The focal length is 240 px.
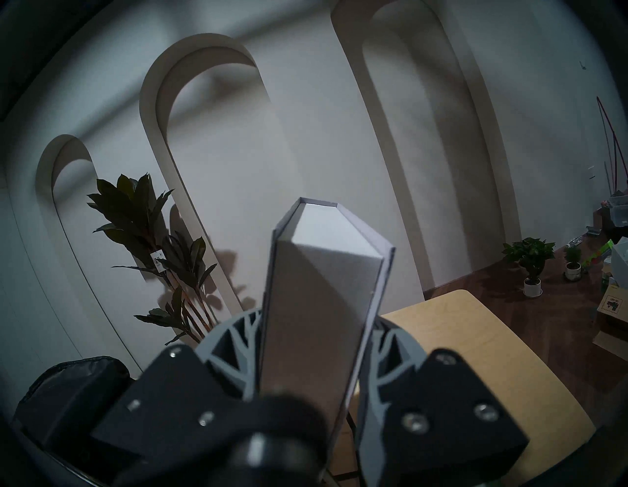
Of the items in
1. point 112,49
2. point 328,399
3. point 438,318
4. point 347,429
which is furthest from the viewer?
point 112,49

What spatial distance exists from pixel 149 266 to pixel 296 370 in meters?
1.597

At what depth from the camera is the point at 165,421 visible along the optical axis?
52 millimetres

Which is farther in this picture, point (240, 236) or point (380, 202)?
point (240, 236)

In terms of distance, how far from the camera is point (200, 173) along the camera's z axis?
1592 mm

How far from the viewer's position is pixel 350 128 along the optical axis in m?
1.331

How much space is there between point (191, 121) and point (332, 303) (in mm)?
1842

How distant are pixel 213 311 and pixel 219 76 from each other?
158.8 cm

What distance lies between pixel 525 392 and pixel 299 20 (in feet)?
5.826

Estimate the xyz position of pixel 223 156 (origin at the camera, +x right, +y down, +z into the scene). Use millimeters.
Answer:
(-584, -577, 1561)

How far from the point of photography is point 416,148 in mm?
1520

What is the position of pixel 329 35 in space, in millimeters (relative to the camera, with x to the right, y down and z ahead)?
(109, -1176, 1203)

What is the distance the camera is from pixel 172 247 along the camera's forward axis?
143.8cm

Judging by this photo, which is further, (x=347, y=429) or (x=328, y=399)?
(x=347, y=429)

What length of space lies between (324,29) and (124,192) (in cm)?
143.7

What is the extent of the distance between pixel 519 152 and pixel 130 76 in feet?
8.367

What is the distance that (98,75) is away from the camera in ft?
4.074

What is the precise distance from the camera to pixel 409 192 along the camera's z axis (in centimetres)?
159.0

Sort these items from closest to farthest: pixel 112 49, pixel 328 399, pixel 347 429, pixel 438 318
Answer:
pixel 328 399, pixel 347 429, pixel 438 318, pixel 112 49

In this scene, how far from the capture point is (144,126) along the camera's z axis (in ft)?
4.394

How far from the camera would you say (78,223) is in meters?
1.667

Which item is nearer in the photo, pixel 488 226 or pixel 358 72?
pixel 358 72

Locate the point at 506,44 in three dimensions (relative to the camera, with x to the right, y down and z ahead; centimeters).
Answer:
(128.5, -130.4, 113.7)
